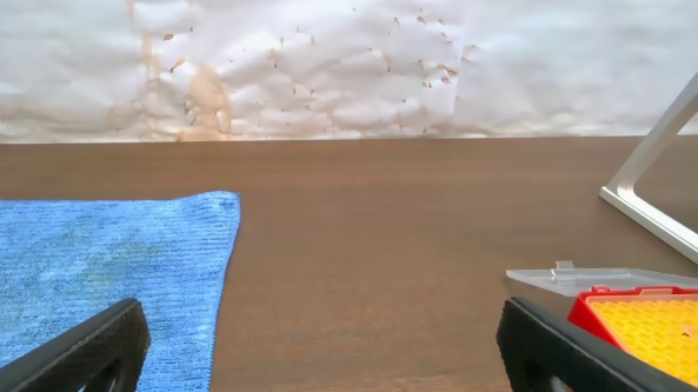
1. If the cloth located at x=87, y=276 moves to the left, does it get farther from the gripper?
Yes
2. Across the image, toward the tip box located at x=645, y=326, which way does the cloth located at x=87, y=276 need to go? Left or right?
Right
3. do the fingertips overshoot the cloth located at x=87, y=276 when the gripper goes 0.09 metres forward?
No
4. Picture the gripper moving 0.074 metres forward the way it points: would its fingertips end up short of the tip box located at x=645, y=326?
Yes
